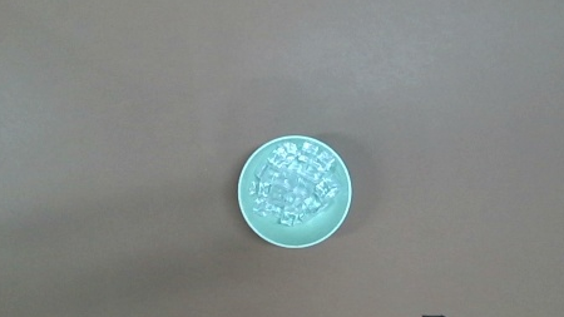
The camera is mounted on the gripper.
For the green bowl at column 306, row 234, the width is 135 mm.
